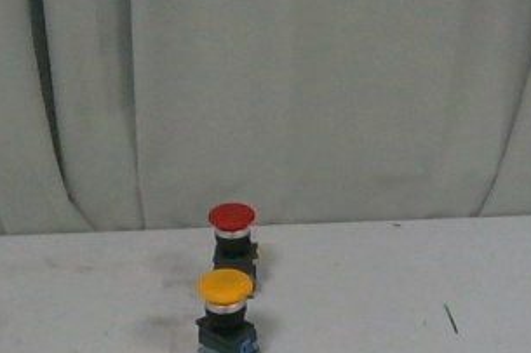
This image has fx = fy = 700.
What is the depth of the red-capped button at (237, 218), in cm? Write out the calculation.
Real span ≈ 3.6 cm
Edge pixels: (209, 218), (255, 218)
Apparent span = 255 - 209 = 46 px
Distance from the camera = focal length * real span / apparent span = 700 * 3.6 / 46 = 54.8 cm
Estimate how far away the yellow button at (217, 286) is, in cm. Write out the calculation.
Real span ≈ 3.8 cm
Edge pixels: (197, 286), (253, 286)
Apparent span = 253 - 197 = 56 px
Distance from the camera = focal length * real span / apparent span = 700 * 3.8 / 56 = 47.5 cm
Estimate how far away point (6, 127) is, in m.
0.598
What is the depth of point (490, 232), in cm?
66.9
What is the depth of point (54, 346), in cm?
54.2
